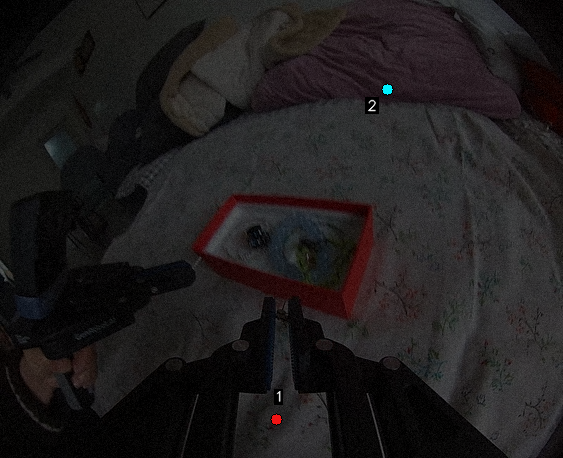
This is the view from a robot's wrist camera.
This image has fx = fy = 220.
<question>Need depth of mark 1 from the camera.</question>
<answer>Around 0.142 metres.</answer>
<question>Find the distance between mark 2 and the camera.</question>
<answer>Around 0.379 metres.</answer>
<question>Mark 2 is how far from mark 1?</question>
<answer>Around 0.641 metres.</answer>
